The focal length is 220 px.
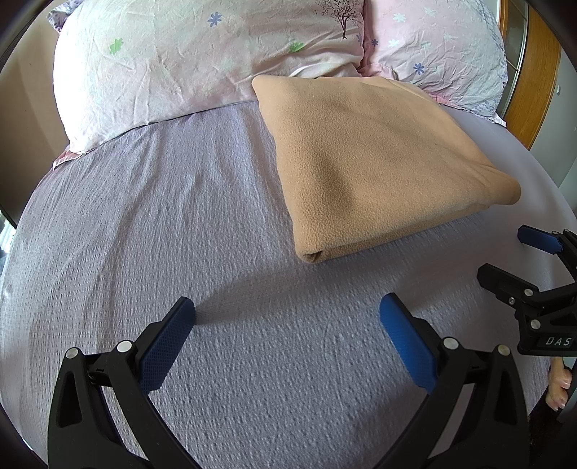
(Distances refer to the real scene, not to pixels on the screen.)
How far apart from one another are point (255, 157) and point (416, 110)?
0.163 m

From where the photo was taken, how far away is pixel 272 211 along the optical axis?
155 millimetres

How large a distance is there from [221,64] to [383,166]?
0.784 feet

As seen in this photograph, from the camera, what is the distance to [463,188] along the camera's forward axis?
0.114m

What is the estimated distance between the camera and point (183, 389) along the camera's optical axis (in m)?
0.088

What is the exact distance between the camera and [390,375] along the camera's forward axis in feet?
0.305

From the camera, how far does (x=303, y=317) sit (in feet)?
0.374

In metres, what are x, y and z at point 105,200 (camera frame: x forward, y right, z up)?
(0.168, -0.185, 0.036)

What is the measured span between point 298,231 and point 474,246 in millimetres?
152

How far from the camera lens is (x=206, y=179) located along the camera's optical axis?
0.581 ft

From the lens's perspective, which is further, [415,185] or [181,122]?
[181,122]

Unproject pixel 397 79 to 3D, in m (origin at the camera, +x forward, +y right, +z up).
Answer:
(0.296, 0.200, 0.288)

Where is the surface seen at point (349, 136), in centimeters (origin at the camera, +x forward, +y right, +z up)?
(13.1, 4.0, 6.5)

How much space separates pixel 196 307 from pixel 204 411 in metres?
0.061

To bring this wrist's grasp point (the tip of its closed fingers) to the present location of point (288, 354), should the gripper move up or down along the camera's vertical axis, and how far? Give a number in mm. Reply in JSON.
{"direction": "down", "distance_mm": 25}

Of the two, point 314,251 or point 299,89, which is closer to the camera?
point 314,251

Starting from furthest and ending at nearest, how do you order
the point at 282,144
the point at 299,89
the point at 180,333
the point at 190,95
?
the point at 190,95, the point at 299,89, the point at 282,144, the point at 180,333

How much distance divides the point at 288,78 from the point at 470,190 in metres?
0.193

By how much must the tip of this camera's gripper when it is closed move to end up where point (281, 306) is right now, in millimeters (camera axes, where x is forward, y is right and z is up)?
(-13, -3, -3)

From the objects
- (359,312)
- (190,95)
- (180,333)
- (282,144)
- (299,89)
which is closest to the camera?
(180,333)

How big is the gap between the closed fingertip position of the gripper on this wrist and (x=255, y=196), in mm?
77

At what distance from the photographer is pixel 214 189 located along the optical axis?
0.170 m

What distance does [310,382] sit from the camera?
9.4 centimetres

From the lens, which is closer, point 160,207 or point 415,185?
point 415,185

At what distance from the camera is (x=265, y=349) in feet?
0.342

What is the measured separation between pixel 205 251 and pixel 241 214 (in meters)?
0.036

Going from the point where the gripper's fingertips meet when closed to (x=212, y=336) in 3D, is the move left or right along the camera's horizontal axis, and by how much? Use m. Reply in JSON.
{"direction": "left", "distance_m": 0.040}
